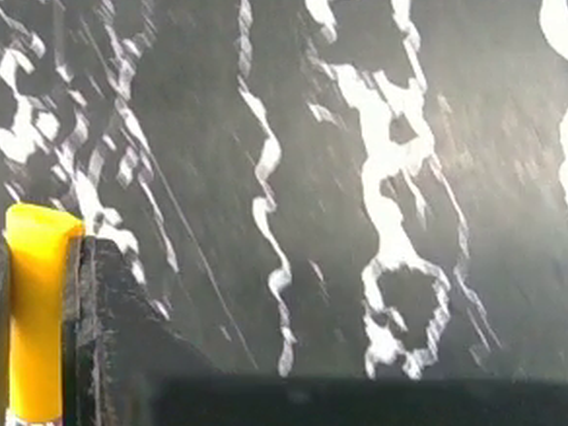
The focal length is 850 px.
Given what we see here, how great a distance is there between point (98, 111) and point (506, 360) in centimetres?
15.2

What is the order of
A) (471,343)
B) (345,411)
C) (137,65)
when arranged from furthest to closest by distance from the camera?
(137,65), (471,343), (345,411)

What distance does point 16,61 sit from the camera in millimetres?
301

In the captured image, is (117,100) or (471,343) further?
(117,100)

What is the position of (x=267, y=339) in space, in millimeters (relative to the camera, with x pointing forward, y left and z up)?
(281, 7, -40)

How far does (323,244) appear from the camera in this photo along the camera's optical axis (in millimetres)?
277

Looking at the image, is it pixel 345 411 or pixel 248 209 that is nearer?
pixel 345 411

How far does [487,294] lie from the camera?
267 mm

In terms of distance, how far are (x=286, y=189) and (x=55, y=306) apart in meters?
0.14

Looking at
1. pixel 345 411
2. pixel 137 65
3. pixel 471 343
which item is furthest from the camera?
pixel 137 65

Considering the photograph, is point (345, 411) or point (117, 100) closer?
point (345, 411)

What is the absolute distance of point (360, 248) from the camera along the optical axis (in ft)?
0.90

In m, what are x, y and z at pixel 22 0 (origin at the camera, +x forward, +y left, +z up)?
(0.301, 0.097, 0.079)

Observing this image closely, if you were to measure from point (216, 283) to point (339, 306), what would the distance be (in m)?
0.04

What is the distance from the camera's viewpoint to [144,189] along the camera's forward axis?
0.29 meters

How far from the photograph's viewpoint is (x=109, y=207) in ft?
0.96

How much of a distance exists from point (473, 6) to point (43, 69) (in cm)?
14.6

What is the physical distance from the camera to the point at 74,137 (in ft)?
0.97

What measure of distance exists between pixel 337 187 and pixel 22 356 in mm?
146

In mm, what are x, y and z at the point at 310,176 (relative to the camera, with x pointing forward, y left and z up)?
(278, -7, 12)

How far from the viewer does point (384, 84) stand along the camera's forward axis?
0.898 ft

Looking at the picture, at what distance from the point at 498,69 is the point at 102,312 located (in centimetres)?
19.2

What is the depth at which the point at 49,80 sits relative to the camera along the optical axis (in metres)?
0.30
